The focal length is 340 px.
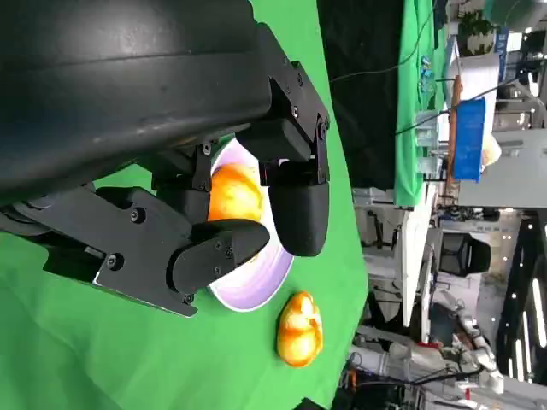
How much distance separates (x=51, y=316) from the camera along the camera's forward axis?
0.210 m

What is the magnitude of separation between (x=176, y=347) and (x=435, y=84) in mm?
1115

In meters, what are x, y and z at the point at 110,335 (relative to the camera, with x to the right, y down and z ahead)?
(-0.124, 0.096, 0.247)

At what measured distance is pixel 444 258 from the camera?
8.772 ft

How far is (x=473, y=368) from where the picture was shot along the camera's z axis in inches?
74.52

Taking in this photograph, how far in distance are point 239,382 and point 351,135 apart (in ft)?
2.503

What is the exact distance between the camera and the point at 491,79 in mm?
1681

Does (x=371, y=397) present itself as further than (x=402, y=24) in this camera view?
Yes

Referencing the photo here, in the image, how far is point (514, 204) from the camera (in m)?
1.133

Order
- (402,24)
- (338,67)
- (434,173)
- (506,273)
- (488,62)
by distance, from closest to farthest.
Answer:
(402,24) < (338,67) < (434,173) < (488,62) < (506,273)

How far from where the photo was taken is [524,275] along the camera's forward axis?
3.721 m

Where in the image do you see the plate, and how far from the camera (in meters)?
(257, 291), 0.399 meters

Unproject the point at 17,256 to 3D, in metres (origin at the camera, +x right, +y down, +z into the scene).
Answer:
(-0.150, 0.029, 0.192)

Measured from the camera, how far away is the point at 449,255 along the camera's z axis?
2.639 metres

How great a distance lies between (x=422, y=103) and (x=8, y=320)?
100.5 cm

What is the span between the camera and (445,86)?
1.288 metres

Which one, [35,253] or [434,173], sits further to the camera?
[434,173]

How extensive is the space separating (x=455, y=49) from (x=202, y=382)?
5.567ft
